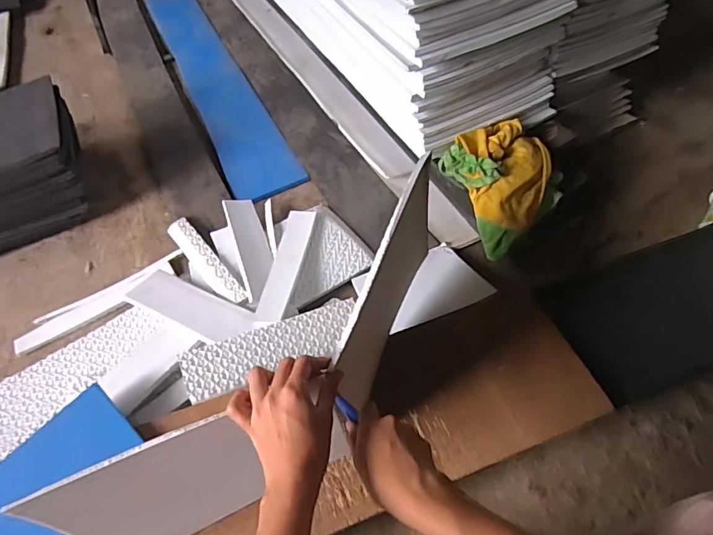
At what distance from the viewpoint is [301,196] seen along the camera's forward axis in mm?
1065

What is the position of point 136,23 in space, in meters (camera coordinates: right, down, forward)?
(-0.705, -0.786, 1.610)

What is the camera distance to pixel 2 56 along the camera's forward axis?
4.987 feet

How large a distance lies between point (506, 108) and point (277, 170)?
0.500 m

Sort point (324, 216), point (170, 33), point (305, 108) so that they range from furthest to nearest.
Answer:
point (170, 33)
point (305, 108)
point (324, 216)

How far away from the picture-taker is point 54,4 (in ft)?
5.739

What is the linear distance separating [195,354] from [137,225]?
42.9 centimetres

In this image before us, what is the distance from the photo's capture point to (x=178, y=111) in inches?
50.01

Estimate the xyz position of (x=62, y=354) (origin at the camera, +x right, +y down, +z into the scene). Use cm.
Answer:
(-50.0, 14.8, 87.5)

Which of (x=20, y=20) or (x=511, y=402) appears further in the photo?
(x=20, y=20)

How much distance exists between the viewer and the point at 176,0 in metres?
1.680

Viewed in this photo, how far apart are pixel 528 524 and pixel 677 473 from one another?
22.9 centimetres

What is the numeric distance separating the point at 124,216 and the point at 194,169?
17.9cm

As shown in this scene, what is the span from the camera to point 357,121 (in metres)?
1.150

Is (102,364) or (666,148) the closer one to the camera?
(102,364)

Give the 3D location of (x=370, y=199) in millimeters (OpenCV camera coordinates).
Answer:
(31, -145, 1056)

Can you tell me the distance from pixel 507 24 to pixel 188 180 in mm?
729

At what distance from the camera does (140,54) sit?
1.479 m

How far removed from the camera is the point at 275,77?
1.340m

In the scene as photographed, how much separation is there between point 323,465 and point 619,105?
109.9 centimetres

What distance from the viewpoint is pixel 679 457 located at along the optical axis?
2.271 ft

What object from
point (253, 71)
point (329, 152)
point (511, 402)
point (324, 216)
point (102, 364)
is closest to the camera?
point (511, 402)

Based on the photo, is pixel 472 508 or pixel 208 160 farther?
pixel 208 160
